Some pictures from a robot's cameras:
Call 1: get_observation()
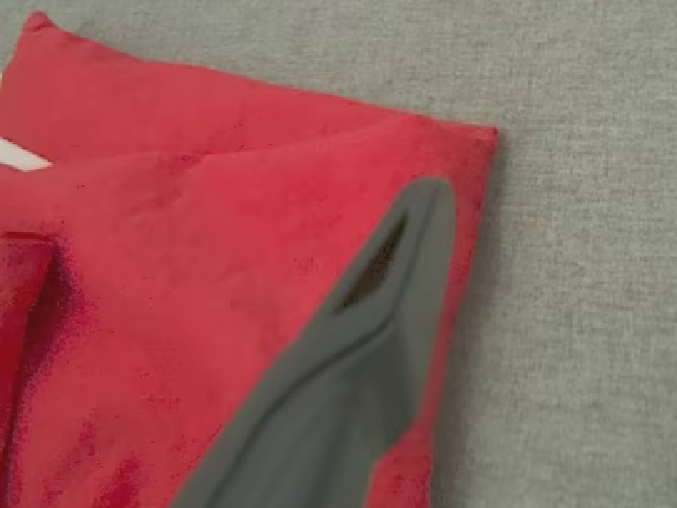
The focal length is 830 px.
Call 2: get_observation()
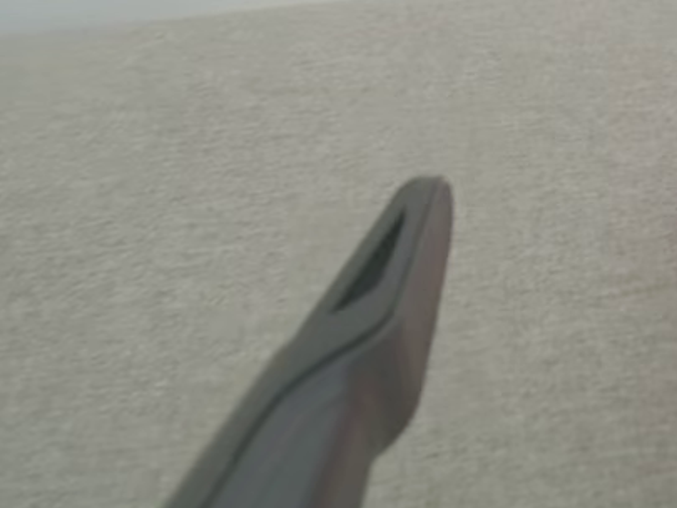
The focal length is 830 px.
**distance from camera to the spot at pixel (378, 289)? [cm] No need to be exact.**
9

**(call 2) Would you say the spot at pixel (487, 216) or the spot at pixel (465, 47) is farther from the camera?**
spot at pixel (465, 47)

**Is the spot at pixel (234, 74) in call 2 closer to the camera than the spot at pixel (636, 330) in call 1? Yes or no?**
No

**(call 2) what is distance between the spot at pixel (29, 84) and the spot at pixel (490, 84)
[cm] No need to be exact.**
21

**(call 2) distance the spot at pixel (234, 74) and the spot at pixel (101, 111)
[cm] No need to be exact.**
5

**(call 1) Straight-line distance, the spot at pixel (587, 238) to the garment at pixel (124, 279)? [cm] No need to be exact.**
12

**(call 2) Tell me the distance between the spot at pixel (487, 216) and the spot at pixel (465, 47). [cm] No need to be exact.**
12

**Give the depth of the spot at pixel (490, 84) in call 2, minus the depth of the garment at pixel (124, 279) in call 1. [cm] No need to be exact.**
8

